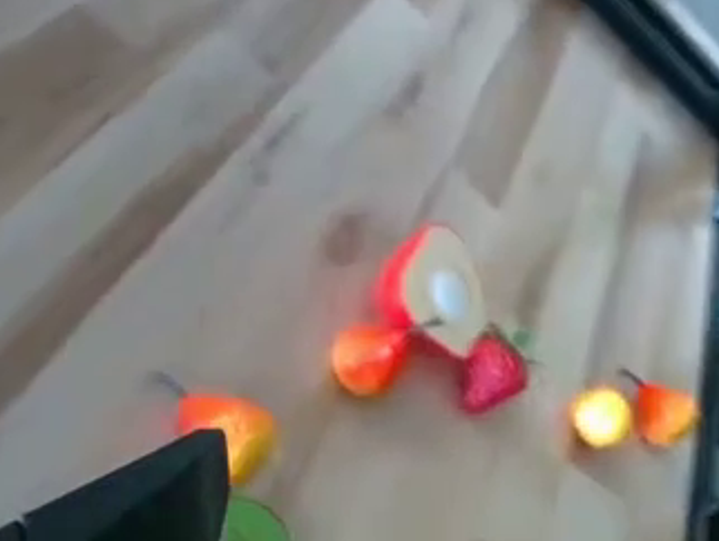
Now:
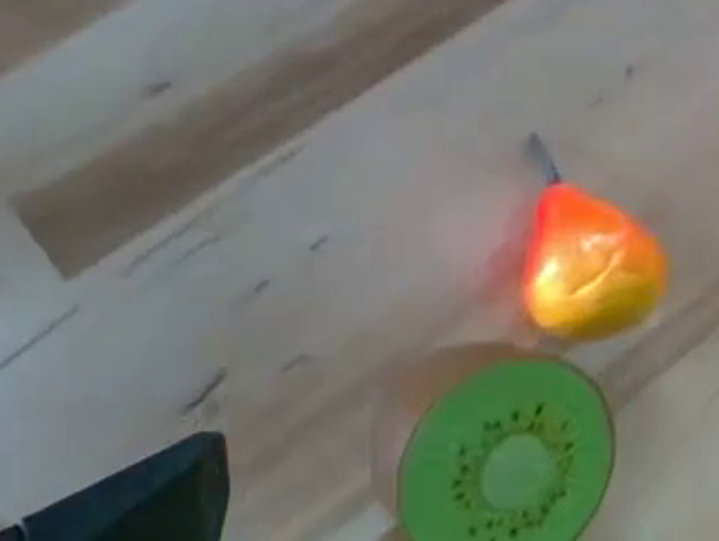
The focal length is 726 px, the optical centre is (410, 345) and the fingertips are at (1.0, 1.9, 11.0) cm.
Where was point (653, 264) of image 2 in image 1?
[265, 422]
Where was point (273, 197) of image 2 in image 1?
out of view
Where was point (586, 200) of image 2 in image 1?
[208, 399]
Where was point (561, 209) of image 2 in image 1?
[196, 410]
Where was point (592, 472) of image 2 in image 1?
out of view
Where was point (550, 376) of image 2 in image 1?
[236, 508]
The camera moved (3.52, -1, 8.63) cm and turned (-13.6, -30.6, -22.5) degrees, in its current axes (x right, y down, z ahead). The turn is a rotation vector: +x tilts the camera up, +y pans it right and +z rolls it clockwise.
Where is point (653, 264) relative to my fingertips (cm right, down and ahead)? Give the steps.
Same point in image 1: (265, 422)
Lens distortion: small, but there's too little parallax to triangulate reliably
Depth by eye ≈ 15.8 cm
Right of the camera = (x − centre x) × depth ÷ focal length = (653 − 410) × 15.8 ÷ 726 = 5.3 cm
Down from the camera = (y − centre y) × depth ÷ focal length = (264 − 345) × 15.8 ÷ 726 = -1.8 cm
From the fingertips = (right, down, depth) − fingertips = (5.3, -1.8, 15.8) − (1.0, 1.9, 11.0) = (4.3, -3.7, 4.8) cm
Would closing now pinch that exact spot? no
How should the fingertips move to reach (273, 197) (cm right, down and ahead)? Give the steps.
Same point in image 1: out of view, so can't triangulate
Depth by eye ≈ 16.6 cm
Right of the camera = (x − centre x) × depth ÷ focal length = (273 − 410) × 16.6 ÷ 726 = -3.1 cm
Down from the camera = (y − centre y) × depth ÷ focal length = (197 − 345) × 16.6 ÷ 726 = -3.4 cm
From the fingertips = (right, down, depth) − fingertips = (-3.1, -3.4, 16.6) − (1.0, 1.9, 11.0) = (-4.1, -5.3, 5.6) cm
Would closing now pinch that exact spot? no
